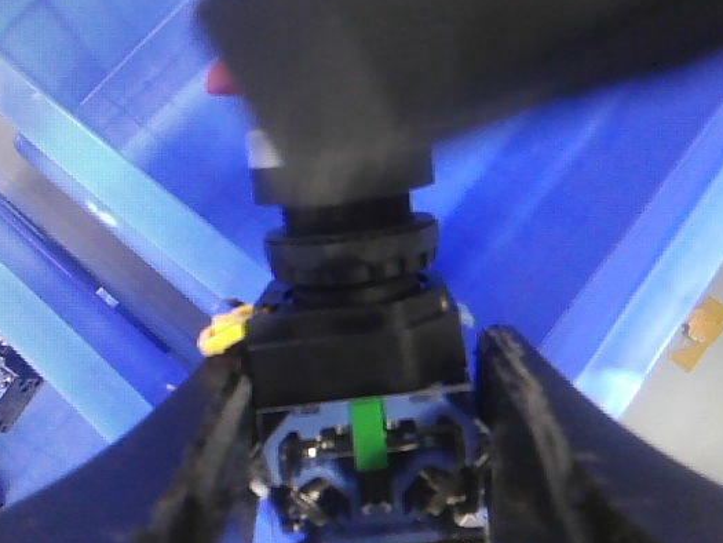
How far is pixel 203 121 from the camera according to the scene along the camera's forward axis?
0.392 metres

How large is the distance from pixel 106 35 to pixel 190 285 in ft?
0.786

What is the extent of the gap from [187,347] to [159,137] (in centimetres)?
18.1

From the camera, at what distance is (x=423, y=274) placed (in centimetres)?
11.6

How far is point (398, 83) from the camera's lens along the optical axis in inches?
3.56

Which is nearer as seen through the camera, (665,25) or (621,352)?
(665,25)

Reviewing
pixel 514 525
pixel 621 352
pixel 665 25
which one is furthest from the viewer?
pixel 621 352

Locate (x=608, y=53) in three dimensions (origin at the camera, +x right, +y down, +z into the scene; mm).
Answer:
(29, -26, 78)

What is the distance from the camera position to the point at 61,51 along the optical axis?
0.358 meters

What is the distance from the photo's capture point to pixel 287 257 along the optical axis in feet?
0.345

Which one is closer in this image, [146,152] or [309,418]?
[309,418]

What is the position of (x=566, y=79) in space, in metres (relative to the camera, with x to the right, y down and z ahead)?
(0.025, -0.023, 0.081)

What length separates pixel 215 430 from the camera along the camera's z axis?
0.086 meters

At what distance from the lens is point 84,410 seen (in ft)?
0.646

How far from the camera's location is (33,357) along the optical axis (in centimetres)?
20.2

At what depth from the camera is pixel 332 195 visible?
10.0 cm

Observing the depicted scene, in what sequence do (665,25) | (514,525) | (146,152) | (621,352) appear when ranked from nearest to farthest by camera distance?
(665,25), (514,525), (621,352), (146,152)

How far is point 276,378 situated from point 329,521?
0.082 ft

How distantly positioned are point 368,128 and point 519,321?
284 mm

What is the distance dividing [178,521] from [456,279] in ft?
1.023

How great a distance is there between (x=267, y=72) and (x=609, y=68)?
47 mm

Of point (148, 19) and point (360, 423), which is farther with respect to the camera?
point (148, 19)

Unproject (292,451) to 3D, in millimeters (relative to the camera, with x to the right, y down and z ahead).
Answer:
(-11, 28, 108)
